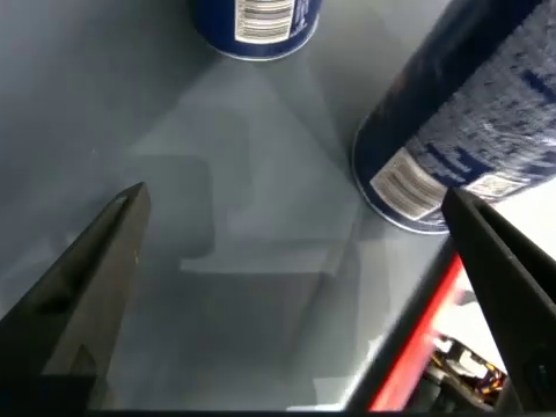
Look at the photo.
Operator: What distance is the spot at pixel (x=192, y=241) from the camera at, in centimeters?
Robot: 16.2
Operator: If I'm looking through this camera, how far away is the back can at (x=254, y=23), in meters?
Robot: 0.164
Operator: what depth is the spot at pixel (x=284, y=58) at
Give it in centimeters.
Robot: 19.5
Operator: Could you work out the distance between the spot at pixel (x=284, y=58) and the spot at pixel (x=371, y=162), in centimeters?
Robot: 7.8
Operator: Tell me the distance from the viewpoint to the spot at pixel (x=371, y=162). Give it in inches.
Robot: 6.2
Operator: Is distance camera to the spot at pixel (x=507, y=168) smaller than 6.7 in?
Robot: yep
